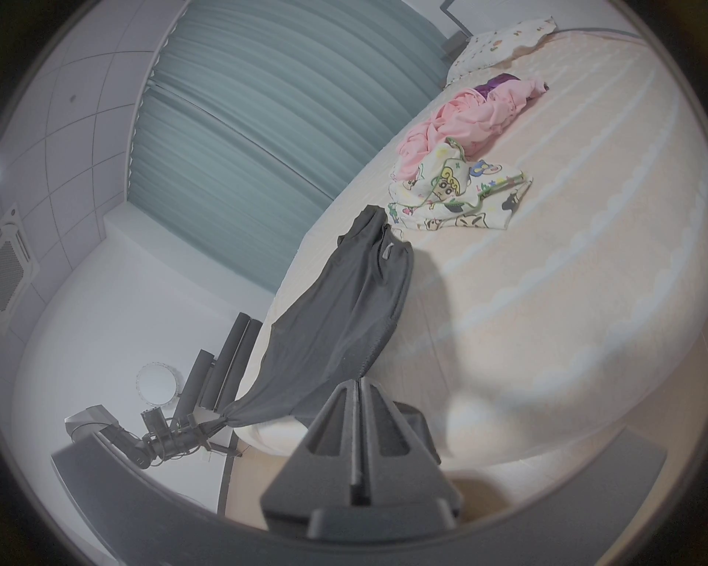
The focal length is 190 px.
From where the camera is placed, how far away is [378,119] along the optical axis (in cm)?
120.1

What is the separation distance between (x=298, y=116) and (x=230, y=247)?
167.3cm

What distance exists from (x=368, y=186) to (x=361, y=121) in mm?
986

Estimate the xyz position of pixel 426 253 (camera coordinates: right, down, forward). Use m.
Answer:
(0.101, -0.042, 0.252)

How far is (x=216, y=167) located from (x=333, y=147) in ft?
3.85

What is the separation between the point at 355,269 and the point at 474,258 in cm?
23.2

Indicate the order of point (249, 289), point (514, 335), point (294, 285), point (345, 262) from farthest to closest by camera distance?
1. point (249, 289)
2. point (294, 285)
3. point (345, 262)
4. point (514, 335)

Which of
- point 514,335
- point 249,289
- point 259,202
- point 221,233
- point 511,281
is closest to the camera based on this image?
point 514,335

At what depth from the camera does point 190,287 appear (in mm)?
1930

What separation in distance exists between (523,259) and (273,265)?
8.071 ft

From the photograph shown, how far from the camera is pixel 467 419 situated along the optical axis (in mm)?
114

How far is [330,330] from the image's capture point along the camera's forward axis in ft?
1.05

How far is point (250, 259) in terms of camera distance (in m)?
2.23

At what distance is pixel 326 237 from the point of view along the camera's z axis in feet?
2.67

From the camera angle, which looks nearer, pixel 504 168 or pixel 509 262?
pixel 509 262

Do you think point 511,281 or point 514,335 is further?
point 511,281

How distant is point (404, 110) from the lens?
1131mm

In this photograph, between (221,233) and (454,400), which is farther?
(221,233)

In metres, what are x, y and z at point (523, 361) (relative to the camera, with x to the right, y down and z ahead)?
(0.121, 0.056, 0.102)

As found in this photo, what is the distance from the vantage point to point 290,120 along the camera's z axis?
1.20m

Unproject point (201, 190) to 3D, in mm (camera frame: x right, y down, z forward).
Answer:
(-1624, -999, 1582)

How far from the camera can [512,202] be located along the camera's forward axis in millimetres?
163

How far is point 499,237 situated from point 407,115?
5.337 feet
